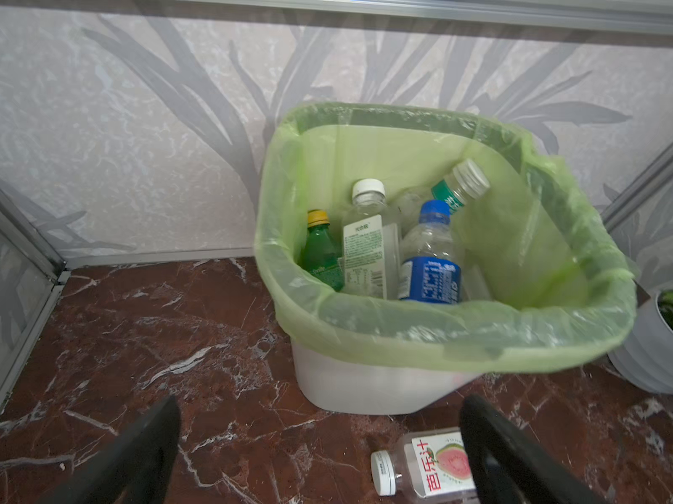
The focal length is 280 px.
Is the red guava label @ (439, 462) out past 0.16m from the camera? Yes
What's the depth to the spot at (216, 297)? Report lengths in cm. Measured from the camera, the spot at (216, 297) is 48.5cm away.
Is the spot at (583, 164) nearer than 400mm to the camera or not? No
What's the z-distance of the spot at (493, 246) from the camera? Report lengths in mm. Looking through the camera, the spot at (493, 246) is about 321mm away.
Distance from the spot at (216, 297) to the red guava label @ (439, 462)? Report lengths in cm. Taking depth into account, the red guava label @ (439, 462) and the spot at (216, 297) are 39.3cm apart.
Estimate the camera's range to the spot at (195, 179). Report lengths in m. From where the picture was taken, the spot at (195, 179) is about 0.453m away.
